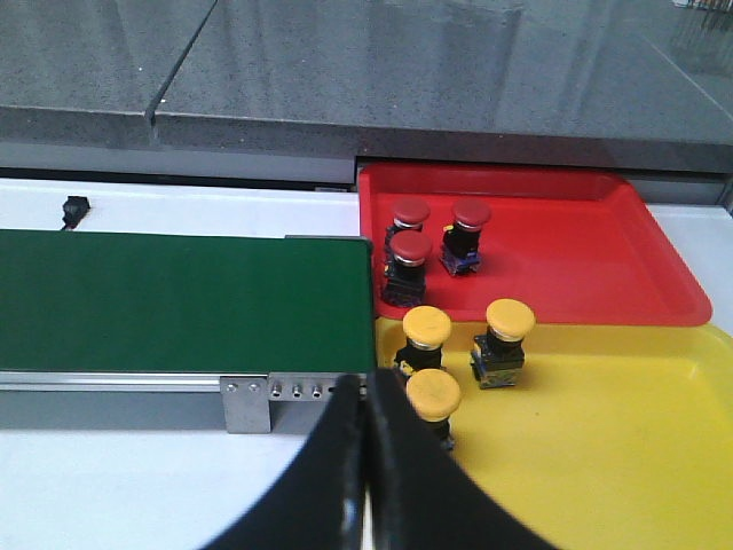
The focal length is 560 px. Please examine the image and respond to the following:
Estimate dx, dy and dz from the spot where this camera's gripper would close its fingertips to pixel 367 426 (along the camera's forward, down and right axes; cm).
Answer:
(-2.6, -0.5, -0.2)

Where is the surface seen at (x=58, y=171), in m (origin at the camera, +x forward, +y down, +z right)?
(0.665, -0.106, -0.355)

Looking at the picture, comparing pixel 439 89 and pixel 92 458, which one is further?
pixel 439 89

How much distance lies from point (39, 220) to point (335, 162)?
32.5 centimetres

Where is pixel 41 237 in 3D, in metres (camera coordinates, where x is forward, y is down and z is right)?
(0.483, -0.020, -0.272)

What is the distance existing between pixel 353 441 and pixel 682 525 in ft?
1.366

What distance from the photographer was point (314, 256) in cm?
48.9

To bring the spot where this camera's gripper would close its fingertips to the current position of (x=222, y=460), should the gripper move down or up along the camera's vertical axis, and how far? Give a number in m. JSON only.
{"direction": "down", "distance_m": 0.114}

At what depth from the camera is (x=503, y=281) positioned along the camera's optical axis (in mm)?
575

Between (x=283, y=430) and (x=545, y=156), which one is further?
(x=545, y=156)

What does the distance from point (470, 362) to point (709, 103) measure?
496mm

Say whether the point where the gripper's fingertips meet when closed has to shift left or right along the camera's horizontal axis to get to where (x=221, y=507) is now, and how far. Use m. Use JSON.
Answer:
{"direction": "left", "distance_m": 0.101}

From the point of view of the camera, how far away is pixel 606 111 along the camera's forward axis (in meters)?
0.676

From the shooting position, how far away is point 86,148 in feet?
2.108

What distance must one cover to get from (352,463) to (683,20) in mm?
1135

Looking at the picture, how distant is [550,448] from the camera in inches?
17.21

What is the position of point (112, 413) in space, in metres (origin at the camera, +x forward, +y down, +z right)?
(0.442, 0.118, -0.194)

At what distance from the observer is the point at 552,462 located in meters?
0.428

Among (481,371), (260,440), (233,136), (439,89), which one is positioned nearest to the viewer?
(260,440)

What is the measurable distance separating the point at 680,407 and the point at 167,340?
41.6 cm

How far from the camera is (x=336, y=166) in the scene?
66.5cm

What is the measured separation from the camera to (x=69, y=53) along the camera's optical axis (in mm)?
698

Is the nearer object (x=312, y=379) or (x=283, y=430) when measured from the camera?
(x=312, y=379)

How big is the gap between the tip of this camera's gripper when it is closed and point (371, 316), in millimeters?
326

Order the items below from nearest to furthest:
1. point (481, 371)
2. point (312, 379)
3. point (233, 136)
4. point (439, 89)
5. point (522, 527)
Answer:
point (522, 527) < point (312, 379) < point (481, 371) < point (233, 136) < point (439, 89)

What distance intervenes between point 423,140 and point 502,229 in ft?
0.442

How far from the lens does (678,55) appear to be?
83.8 cm
